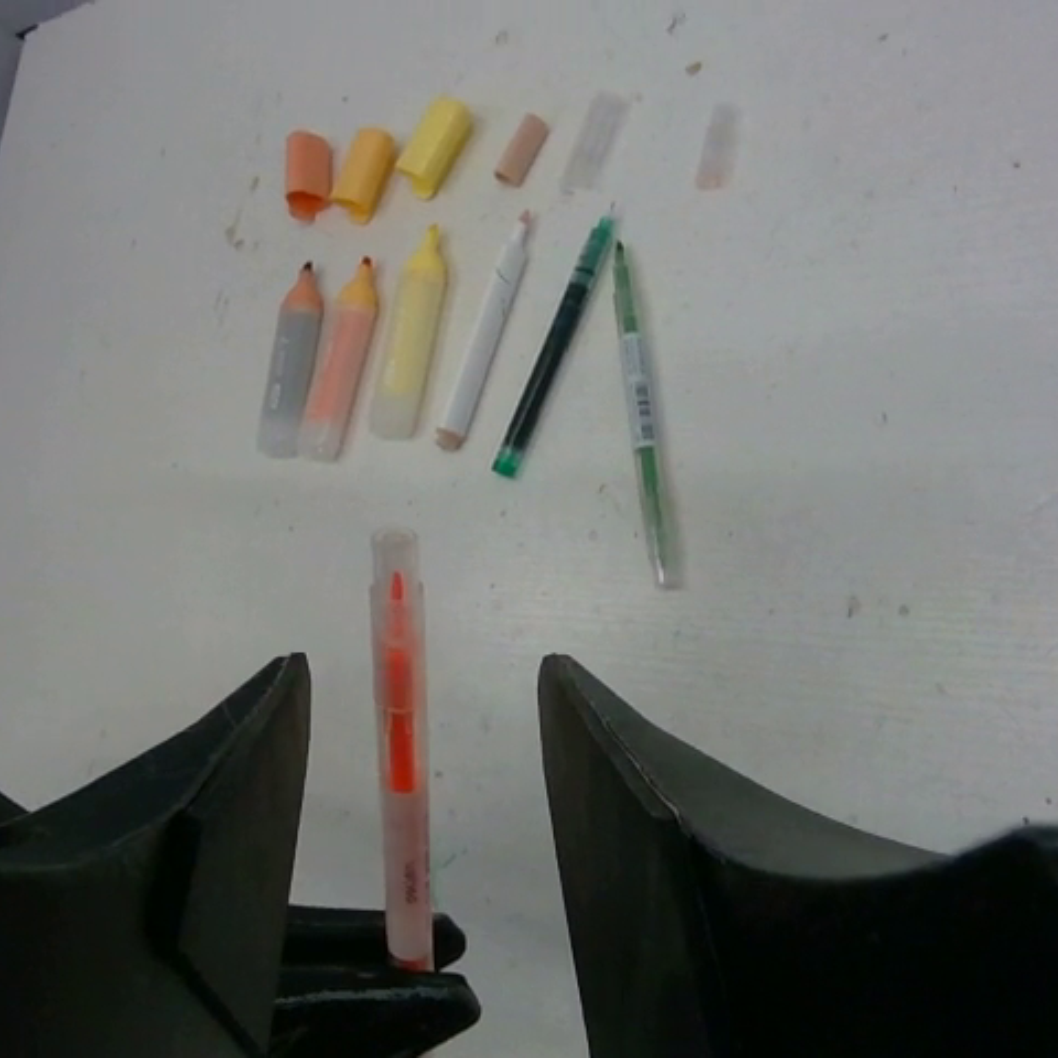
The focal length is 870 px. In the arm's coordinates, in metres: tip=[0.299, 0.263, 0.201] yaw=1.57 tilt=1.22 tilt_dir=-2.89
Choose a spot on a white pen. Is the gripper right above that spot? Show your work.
White pen: at (503, 287)
Where the gripper would land: (731, 714)
Error right in the picture: about -0.077 m
Error up in the picture: about 0.186 m
Picture right, in the arm's axes = (cos(yaw), sin(yaw)) = (cos(1.57), sin(1.57)) = (0.001, 1.000)
Picture up, in the arm's axes = (-sin(yaw), cos(yaw)) = (-1.000, 0.001)
Move = error right * picture right + error up * picture up = -0.077 * (0.001, 1.000) + 0.186 * (-1.000, 0.001) = (-0.186, -0.077) m
Goal = tip + move = (0.299, 0.263) + (-0.186, -0.077) = (0.113, 0.186) m
Distance to move = sqrt((-0.186)^2 + (-0.077)^2) = 0.201 m
Lined up (within 0.02 m)? 0.201 >= 0.02, so no
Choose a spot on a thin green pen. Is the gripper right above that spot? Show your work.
Thin green pen: at (624, 307)
Where the gripper would land: (731, 714)
Error right in the picture: about -0.025 m
Error up in the picture: about 0.160 m
Picture right, in the arm's axes = (cos(yaw), sin(yaw)) = (cos(1.57), sin(1.57)) = (0.001, 1.000)
Picture up, in the arm's axes = (-sin(yaw), cos(yaw)) = (-1.000, 0.001)
Move = error right * picture right + error up * picture up = -0.025 * (0.001, 1.000) + 0.160 * (-1.000, 0.001) = (-0.160, -0.025) m
Goal = tip + move = (0.299, 0.263) + (-0.160, -0.025) = (0.139, 0.238) m
Distance to move = sqrt((-0.160)^2 + (-0.025)^2) = 0.162 m
Lined up (within 0.02 m)? 0.162 >= 0.02, so no
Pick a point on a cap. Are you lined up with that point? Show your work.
Cap: at (360, 181)
Where the gripper would land: (731, 714)
Error right in the picture: about -0.150 m
Error up in the picture: about 0.265 m
Picture right, in the arm's axes = (cos(yaw), sin(yaw)) = (cos(1.57), sin(1.57)) = (0.001, 1.000)
Picture up, in the arm's axes = (-sin(yaw), cos(yaw)) = (-1.000, 0.001)
Move = error right * picture right + error up * picture up = -0.150 * (0.001, 1.000) + 0.265 * (-1.000, 0.001) = (-0.265, -0.150) m
Goal = tip + move = (0.299, 0.263) + (-0.265, -0.150) = (0.034, 0.113) m
Distance to move = sqrt((-0.265)^2 + (-0.150)^2) = 0.305 m
Lined up (within 0.02 m)? 0.305 >= 0.02, so no
